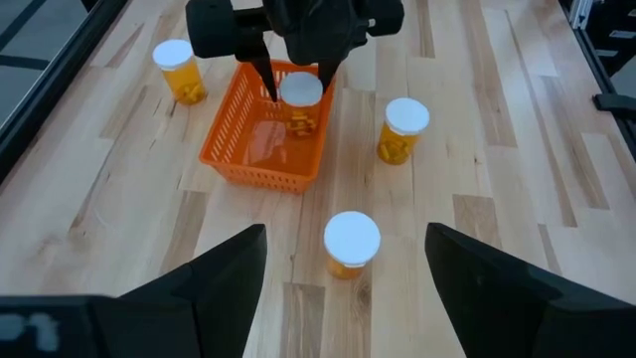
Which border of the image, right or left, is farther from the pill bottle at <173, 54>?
right
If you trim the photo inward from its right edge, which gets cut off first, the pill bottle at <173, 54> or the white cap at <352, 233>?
the white cap
